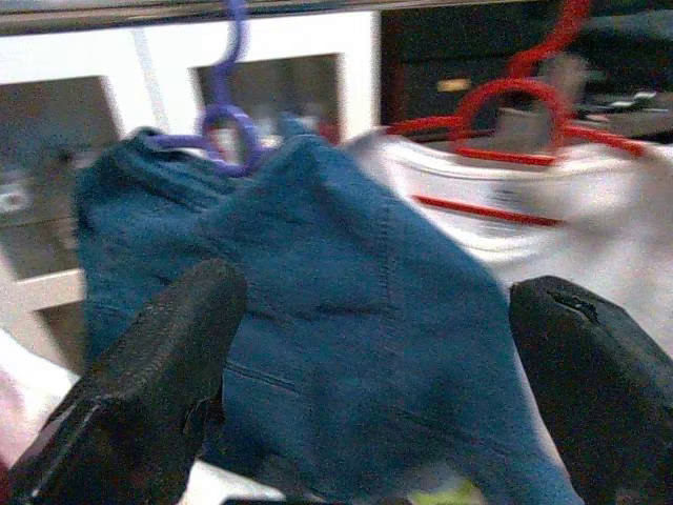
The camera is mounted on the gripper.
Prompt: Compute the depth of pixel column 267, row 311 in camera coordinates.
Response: 23.3 centimetres

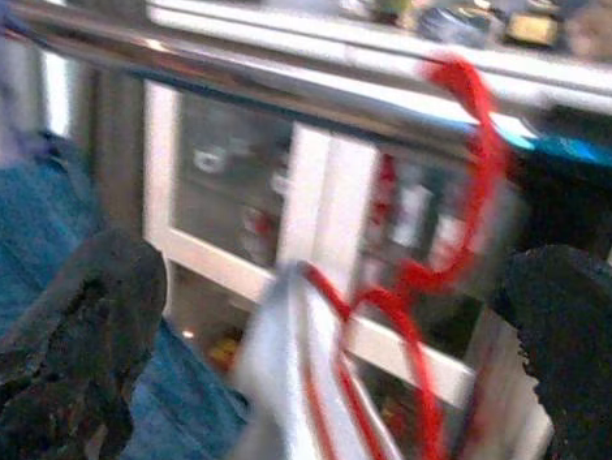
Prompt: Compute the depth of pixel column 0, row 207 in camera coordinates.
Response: 20.8 centimetres

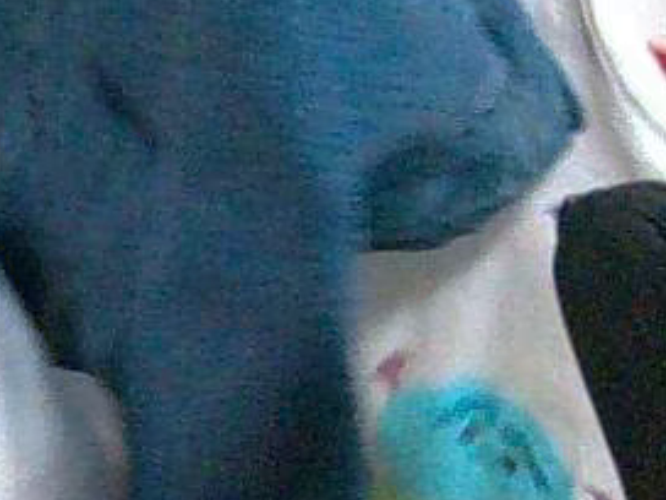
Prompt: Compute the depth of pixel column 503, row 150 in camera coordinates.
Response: 21.2 centimetres

